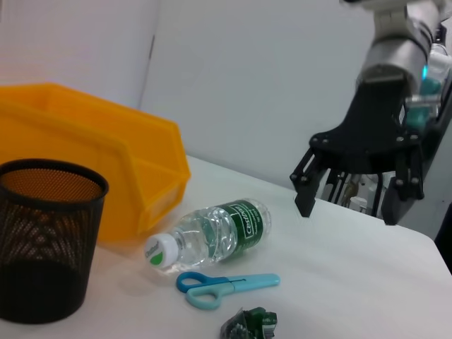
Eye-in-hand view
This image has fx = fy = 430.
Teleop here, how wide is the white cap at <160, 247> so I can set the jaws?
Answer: 3.4 cm
